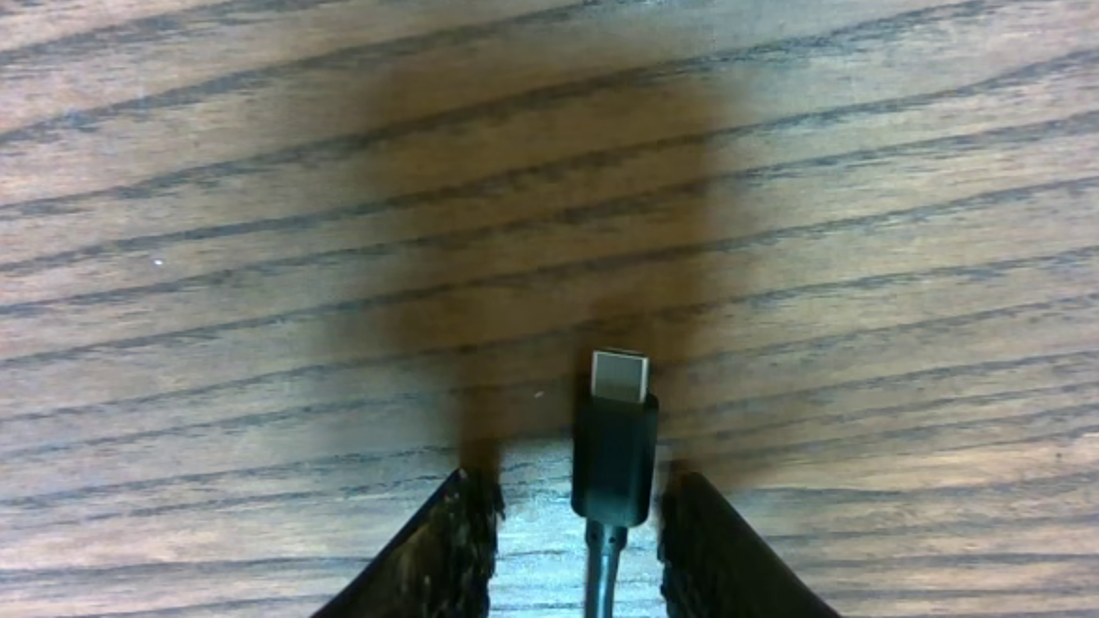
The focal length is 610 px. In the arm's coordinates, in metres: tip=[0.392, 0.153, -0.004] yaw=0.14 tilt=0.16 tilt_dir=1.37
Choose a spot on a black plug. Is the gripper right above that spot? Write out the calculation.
Black plug: at (620, 409)
Where the gripper would land: (590, 501)
Error right in the picture ≈ 0.004 m
Error up in the picture ≈ 0.018 m
Picture right, in the arm's axes = (cos(yaw), sin(yaw)) = (cos(0.14), sin(0.14)) = (0.990, 0.140)
Picture up, in the arm's axes = (-sin(yaw), cos(yaw)) = (-0.140, 0.990)
Move = error right · picture right + error up · picture up = 0.004 · (0.990, 0.140) + 0.018 · (-0.140, 0.990) = (0.001, 0.018) m
New position = tip + move = (0.392, 0.153) + (0.001, 0.018) = (0.393, 0.171) m
Length of the move = √(0.001² + 0.018²) = 0.018 m
Lined up (within 0.02 m)? 0.018 < 0.02, so yes
